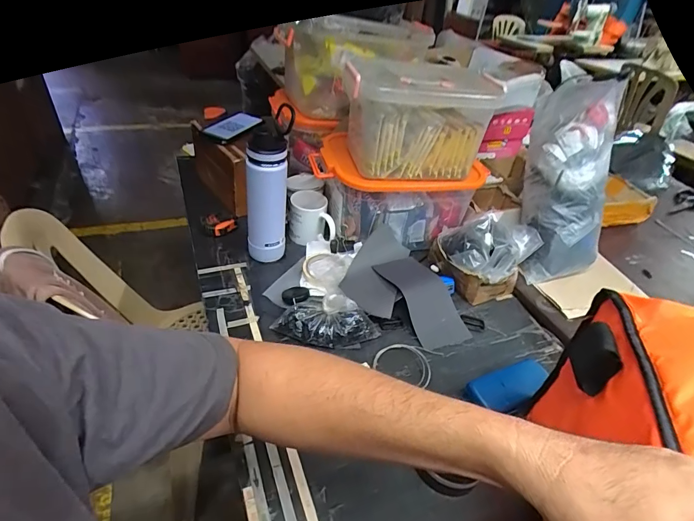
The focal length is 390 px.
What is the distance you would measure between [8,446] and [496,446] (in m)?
0.263

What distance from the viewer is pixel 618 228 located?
1.036m

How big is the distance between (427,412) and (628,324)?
0.247 m

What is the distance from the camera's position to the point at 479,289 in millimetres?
765

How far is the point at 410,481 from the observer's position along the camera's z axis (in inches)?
20.24

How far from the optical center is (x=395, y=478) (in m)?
0.515

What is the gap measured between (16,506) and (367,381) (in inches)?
8.32

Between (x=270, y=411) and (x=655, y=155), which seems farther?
(x=655, y=155)

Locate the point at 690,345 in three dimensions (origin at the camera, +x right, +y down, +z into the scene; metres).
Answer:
(0.297, 0.073, 0.338)

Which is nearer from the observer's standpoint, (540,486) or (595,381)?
(540,486)

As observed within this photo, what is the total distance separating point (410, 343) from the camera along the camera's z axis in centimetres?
69.1

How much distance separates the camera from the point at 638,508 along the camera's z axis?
0.658 ft

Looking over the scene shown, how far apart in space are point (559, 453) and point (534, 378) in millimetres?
421

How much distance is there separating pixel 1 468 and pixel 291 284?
58.4 centimetres

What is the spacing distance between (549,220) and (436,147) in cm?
30.0

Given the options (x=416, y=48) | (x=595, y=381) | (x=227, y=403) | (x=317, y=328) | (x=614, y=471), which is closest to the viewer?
(x=614, y=471)

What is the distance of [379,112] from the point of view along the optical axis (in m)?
0.655

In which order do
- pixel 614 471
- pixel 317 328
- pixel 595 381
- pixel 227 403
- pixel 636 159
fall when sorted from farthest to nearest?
1. pixel 636 159
2. pixel 317 328
3. pixel 595 381
4. pixel 227 403
5. pixel 614 471

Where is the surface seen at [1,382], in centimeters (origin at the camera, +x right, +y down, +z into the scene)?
(-17.0, 6.0, 19.2)

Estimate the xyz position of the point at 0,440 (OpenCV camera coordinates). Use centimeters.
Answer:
(-16.5, 8.6, 18.7)

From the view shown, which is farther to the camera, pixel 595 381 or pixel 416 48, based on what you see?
pixel 416 48

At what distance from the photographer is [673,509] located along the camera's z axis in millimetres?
195

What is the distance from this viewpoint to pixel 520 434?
244 millimetres
